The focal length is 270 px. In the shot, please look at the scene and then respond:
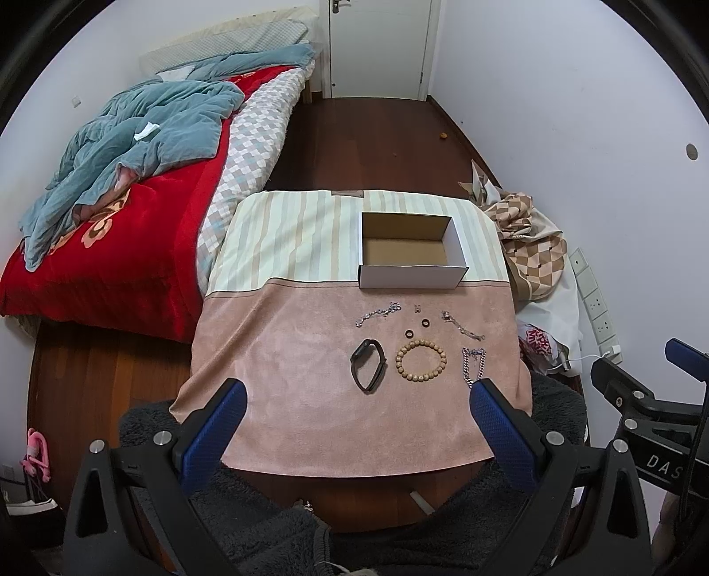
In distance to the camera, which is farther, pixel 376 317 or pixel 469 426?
pixel 376 317

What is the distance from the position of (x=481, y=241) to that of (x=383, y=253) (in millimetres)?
220

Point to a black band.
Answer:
(368, 364)

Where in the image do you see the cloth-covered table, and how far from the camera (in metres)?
(287,354), 0.409 metres

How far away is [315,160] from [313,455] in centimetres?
146.1

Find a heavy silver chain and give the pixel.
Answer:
(473, 363)

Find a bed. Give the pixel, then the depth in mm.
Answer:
[132,200], 520 mm

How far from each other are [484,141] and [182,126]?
151.7cm

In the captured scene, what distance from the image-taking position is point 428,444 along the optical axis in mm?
349

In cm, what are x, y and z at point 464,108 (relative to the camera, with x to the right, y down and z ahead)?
(72.5, -128.7, 138.5)

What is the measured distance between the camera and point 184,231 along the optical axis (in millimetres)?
460

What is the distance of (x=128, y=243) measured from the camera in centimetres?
44.6

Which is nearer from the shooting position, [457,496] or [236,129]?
[457,496]

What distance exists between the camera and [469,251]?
1.699ft

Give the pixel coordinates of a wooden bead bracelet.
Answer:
[421, 363]

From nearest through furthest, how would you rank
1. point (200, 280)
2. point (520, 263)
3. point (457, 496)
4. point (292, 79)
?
point (457, 496)
point (200, 280)
point (520, 263)
point (292, 79)

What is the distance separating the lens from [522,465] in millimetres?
65

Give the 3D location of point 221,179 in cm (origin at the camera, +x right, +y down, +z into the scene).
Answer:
(-34.2, -30.5, 57.8)

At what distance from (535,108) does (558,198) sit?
1.414 ft

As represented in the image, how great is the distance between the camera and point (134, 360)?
80.5 cm

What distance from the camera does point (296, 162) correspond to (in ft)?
4.493

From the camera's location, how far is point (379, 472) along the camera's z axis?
0.330m

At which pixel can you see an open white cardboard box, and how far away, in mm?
(412,270), 420 mm
